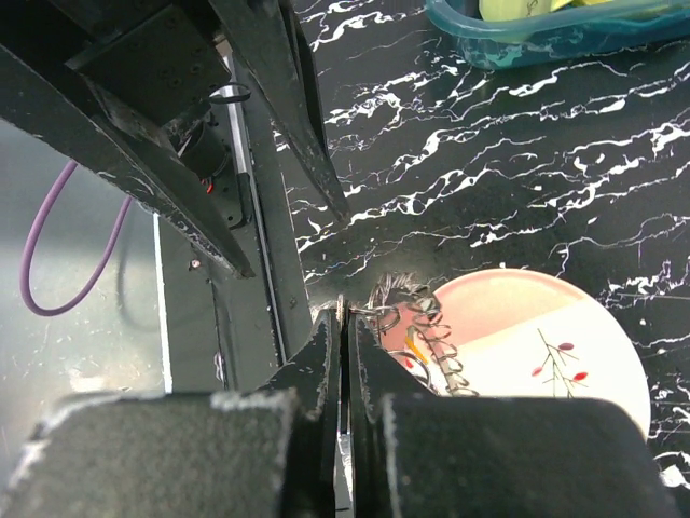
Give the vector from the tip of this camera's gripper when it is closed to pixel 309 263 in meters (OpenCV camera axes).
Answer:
(-0.040, -0.019, 0.305)

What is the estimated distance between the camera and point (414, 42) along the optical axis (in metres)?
0.52

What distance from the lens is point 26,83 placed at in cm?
11.3

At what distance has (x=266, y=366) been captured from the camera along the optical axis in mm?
425

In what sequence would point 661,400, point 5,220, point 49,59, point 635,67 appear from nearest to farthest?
1. point 49,59
2. point 661,400
3. point 635,67
4. point 5,220

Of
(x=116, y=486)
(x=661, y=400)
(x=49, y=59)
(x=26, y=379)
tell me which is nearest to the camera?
(x=116, y=486)

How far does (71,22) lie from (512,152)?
16.08 inches

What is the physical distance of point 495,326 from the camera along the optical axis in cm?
38.3

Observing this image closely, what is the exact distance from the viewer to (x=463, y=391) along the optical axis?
371 mm

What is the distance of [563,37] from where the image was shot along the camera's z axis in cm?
45.4

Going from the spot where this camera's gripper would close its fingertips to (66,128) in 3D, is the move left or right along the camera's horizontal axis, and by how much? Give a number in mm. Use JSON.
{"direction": "left", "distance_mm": 82}

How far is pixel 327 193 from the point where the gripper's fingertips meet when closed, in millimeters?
46

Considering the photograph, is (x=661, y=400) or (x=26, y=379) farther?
(x=26, y=379)

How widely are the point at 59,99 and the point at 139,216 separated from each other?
0.45 meters

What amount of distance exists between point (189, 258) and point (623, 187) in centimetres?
46.3

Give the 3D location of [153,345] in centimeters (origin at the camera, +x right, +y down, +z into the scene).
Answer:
(-21.6, 9.1, 46.3)

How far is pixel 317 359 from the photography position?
0.10m

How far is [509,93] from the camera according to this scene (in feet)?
1.53

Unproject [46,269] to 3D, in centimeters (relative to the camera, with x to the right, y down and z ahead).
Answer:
(-38.7, 0.7, 53.4)

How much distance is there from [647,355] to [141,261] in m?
0.53

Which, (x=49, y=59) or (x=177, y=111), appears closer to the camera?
(x=49, y=59)

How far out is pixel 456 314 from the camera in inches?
15.48

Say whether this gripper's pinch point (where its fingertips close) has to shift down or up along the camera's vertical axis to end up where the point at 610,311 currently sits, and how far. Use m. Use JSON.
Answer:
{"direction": "down", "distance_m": 0.023}

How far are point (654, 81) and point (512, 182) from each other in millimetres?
184

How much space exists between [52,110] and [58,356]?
47.1cm

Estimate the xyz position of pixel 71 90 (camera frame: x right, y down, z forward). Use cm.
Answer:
(-8.0, -5.0, 12.0)

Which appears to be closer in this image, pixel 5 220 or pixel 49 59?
pixel 49 59
